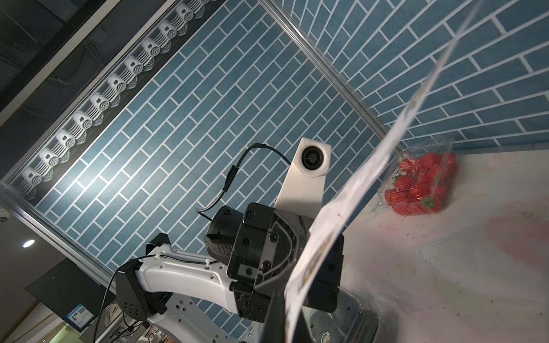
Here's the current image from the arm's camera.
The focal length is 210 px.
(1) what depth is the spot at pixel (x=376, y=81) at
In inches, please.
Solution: Approx. 25.0 inches
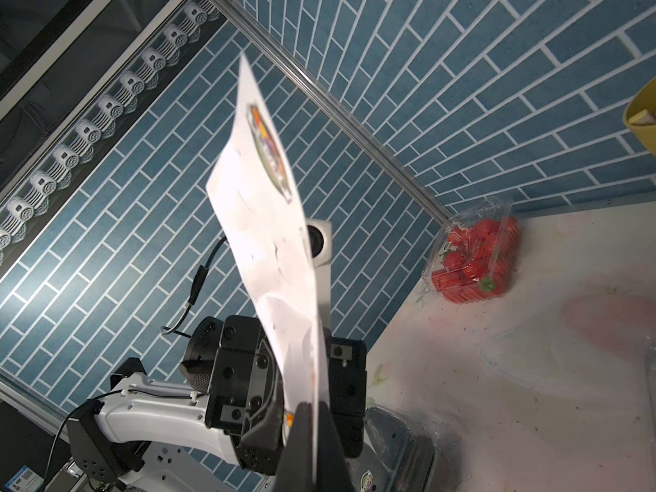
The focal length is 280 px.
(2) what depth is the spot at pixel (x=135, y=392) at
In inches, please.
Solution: Approx. 13.2 inches
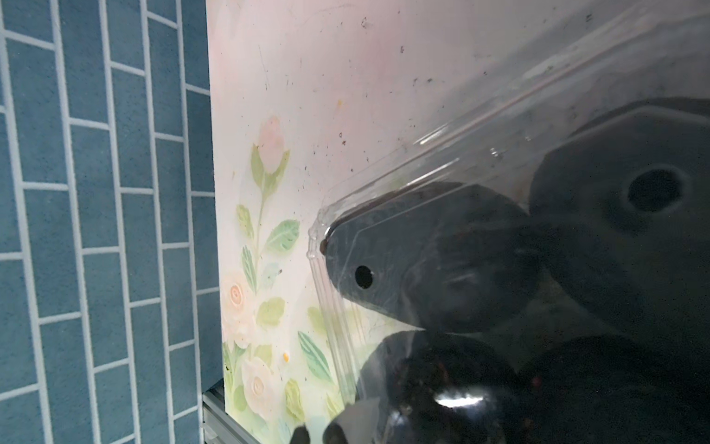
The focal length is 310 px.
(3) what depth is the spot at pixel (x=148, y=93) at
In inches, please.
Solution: Approx. 14.4 inches
